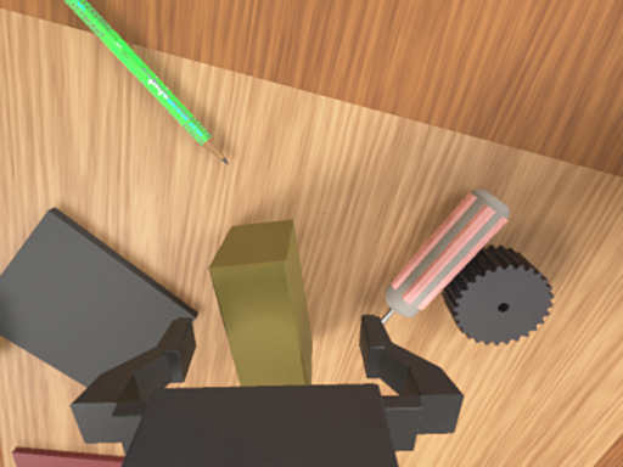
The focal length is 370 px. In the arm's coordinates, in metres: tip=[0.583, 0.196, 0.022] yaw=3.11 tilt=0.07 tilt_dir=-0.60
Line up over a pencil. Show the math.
Pencil: pixel (144, 74)
Spot straight below the gripper: (285, 280)
Gap right in the picture ≈ -0.062 m
Gap up in the picture ≈ 0.110 m
Picture right, in the arm's axes = (cos(yaw), sin(yaw)) = (cos(3.11), sin(3.11)) = (-1.000, 0.032)
Picture up, in the arm's axes = (-sin(yaw), cos(yaw)) = (-0.032, -1.000)
Move = gap right * picture right + gap up * picture up = -0.062 * (-1.000, 0.032) + 0.110 * (-0.032, -1.000) = (0.058, -0.112) m
Target = tip + move = (0.583, 0.196) + (0.058, -0.112) = (0.641, 0.084) m
Distance to move = sqrt(0.058^2 + (-0.112)^2) = 0.126 m
Lined up already (within 0.02 m)? 0.126 >= 0.02, so no
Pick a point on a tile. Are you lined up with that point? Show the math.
Tile: pixel (82, 302)
Spot straight below the gripper: (285, 280)
Gap right in the picture ≈ -0.121 m
Gap up in the picture ≈ -0.014 m
Picture right, in the arm's axes = (cos(yaw), sin(yaw)) = (cos(3.11), sin(3.11)) = (-1.000, 0.032)
Picture up, in the arm's axes = (-sin(yaw), cos(yaw)) = (-0.032, -1.000)
Move = gap right * picture right + gap up * picture up = -0.121 * (-1.000, 0.032) + (-0.014) * (-0.032, -1.000) = (0.121, 0.010) m
Target = tip + move = (0.583, 0.196) + (0.121, 0.010) = (0.704, 0.206) m
Distance to move = sqrt(0.121^2 + 0.010^2) = 0.121 m
Lined up (within 0.02 m)? 0.121 >= 0.02, so no
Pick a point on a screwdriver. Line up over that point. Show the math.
Screwdriver: pixel (445, 253)
Spot straight below the gripper: (285, 280)
Gap right in the picture ≈ 0.081 m
Gap up in the picture ≈ 0.031 m
Picture right, in the arm's axes = (cos(yaw), sin(yaw)) = (cos(3.11), sin(3.11)) = (-1.000, 0.032)
Picture up, in the arm's axes = (-sin(yaw), cos(yaw)) = (-0.032, -1.000)
Move = gap right * picture right + gap up * picture up = 0.081 * (-1.000, 0.032) + 0.031 * (-0.032, -1.000) = (-0.082, -0.028) m
Target = tip + move = (0.583, 0.196) + (-0.082, -0.028) = (0.501, 0.168) m
Distance to move = sqrt((-0.082)^2 + (-0.028)^2) = 0.087 m
Lined up already (within 0.02 m)? 0.087 >= 0.02, so no
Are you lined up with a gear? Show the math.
Gear: pixel (498, 297)
Spot straight below the gripper: (285, 280)
Gap right in the picture ≈ 0.111 m
Gap up in the picture ≈ 0.007 m, after correcting for the viewing angle (in raw pixels, the point is below the landing spot)
Picture right, in the arm's axes = (cos(yaw), sin(yaw)) = (cos(3.11), sin(3.11)) = (-1.000, 0.032)
Picture up, in the arm's axes = (-sin(yaw), cos(yaw)) = (-0.032, -1.000)
Move = gap right * picture right + gap up * picture up = 0.111 * (-1.000, 0.032) + 0.007 * (-0.032, -1.000) = (-0.111, -0.003) m
Target = tip + move = (0.583, 0.196) + (-0.111, -0.003) = (0.472, 0.193) m
Distance to move = sqrt((-0.111)^2 + (-0.003)^2) = 0.111 m
Lined up (within 0.02 m)? 0.111 >= 0.02, so no
